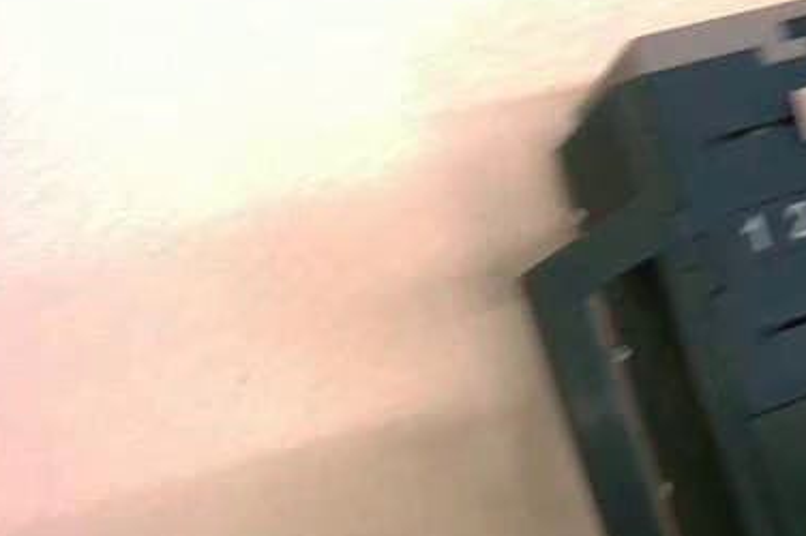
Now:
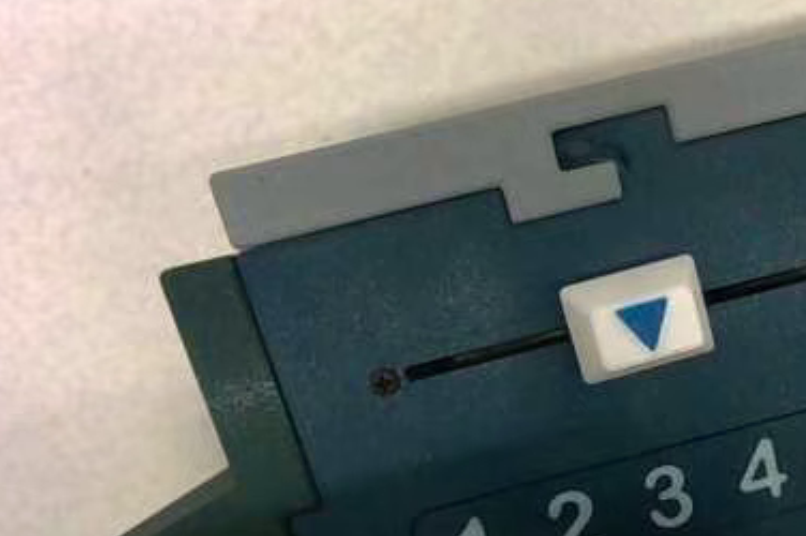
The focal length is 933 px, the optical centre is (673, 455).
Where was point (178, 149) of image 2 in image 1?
[477, 100]
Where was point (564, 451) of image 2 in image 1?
[797, 179]
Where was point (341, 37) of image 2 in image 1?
[570, 35]
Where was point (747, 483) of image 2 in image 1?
out of view
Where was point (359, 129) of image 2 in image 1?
[581, 89]
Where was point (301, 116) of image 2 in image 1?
[548, 81]
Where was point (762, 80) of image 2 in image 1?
out of view
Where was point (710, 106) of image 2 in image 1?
out of view
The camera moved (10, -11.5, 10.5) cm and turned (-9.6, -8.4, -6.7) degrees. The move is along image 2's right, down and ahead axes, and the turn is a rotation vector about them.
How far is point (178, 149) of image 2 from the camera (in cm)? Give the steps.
In image 1: (477, 100)
Lens distortion: small
With the camera's turn undone = (477, 100) rotated by (9.6, 8.4, 6.7) degrees = (661, -99)
Parallax in x = 661 - 178 = 483 px
Pixels from centre = 661 - 673 = -12 px
Depth = (focal length * move right - pixels from centre * move ahead) / parallax = (933 * 10 - (-12) * 10.5) / 483 = (9330 - (-126)) / 483 = 9456 / 483 = 19.6 cm
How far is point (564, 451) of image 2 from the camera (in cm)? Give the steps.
In image 1: (797, 179)
Lens distortion: small
With the camera's turn undone = (797, 179) rotated by (9.6, 8.4, 6.7) degrees = (998, 12)
Parallax in y = 12 - 451 = -439 px
Pixels from centre = 12 - 455 = -443 px
Depth = (focal length * move down - pixels from centre * move ahead) / parallax = (933 * (-11.5) - (-443) * 10.5) / (-439) = (-10729.5 - (-4651.5)) / (-439) = -6078 / (-439) = 13.8 cm
